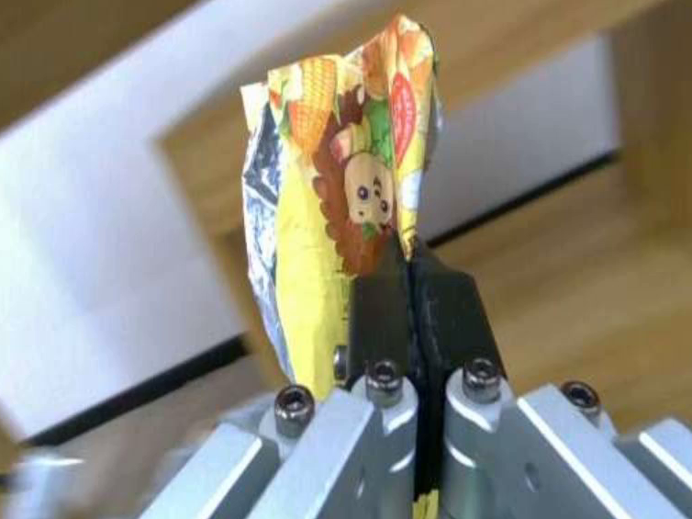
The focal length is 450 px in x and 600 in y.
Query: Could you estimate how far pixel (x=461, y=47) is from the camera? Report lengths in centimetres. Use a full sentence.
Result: Along the camera's viewing axis, pixel (x=461, y=47) is 33.5 centimeters out.
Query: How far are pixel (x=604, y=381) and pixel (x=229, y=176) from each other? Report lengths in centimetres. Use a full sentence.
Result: The distance separating pixel (x=604, y=381) and pixel (x=229, y=176) is roughly 43.7 centimeters.
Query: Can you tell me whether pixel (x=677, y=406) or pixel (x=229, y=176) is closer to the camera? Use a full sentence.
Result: When pixel (x=677, y=406) and pixel (x=229, y=176) are compared by distance to the camera, the closer is pixel (x=229, y=176).
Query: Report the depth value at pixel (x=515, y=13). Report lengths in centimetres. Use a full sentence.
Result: Looking through the camera, pixel (x=515, y=13) is about 32.6 centimeters away.
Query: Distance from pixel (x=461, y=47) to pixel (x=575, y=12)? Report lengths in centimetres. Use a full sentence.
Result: Measured point to point, pixel (x=575, y=12) and pixel (x=461, y=47) are 8.5 centimeters apart.
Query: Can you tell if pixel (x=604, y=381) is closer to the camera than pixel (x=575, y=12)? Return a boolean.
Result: false
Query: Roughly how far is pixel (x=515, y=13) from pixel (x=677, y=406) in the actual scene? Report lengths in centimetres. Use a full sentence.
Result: From pixel (x=515, y=13) to pixel (x=677, y=406) it is 37.3 centimeters.
